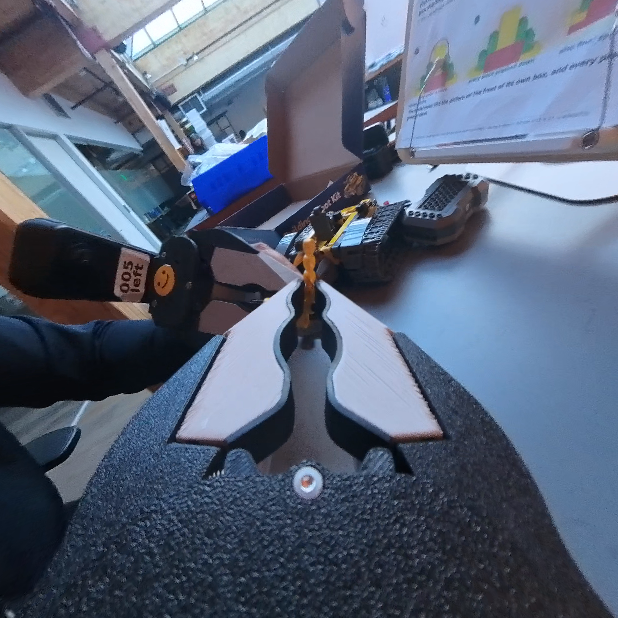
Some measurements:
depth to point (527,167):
33.0 cm
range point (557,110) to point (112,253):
34.8 cm
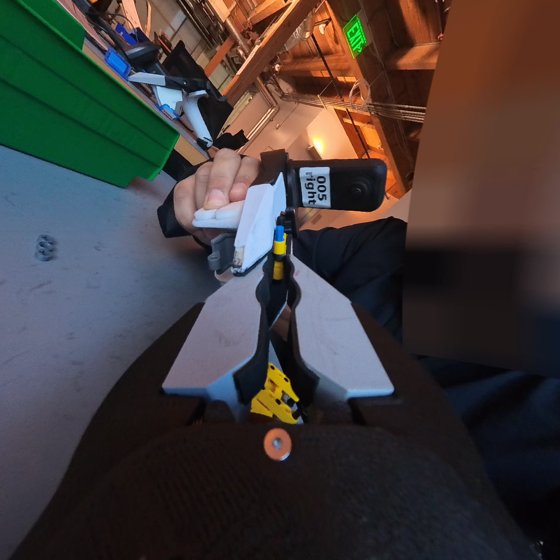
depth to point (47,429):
9.8 cm
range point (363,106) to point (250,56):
197.9 cm
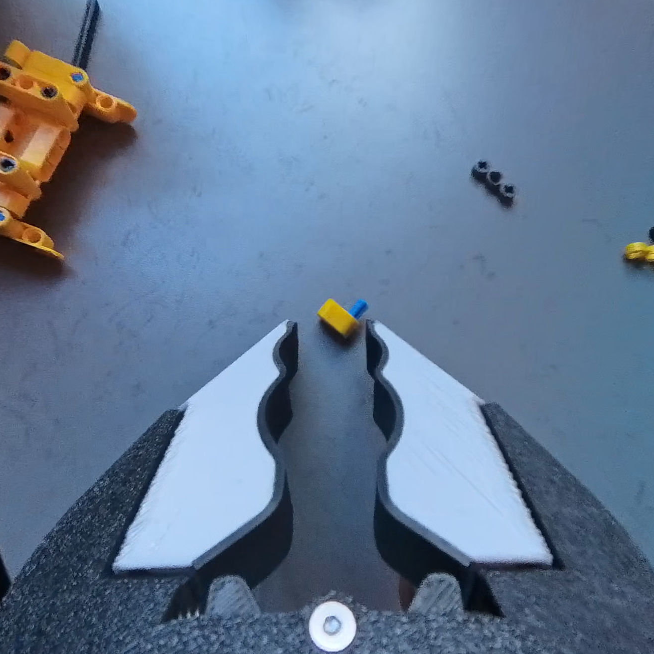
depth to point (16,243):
16.9 cm
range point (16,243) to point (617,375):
24.8 cm
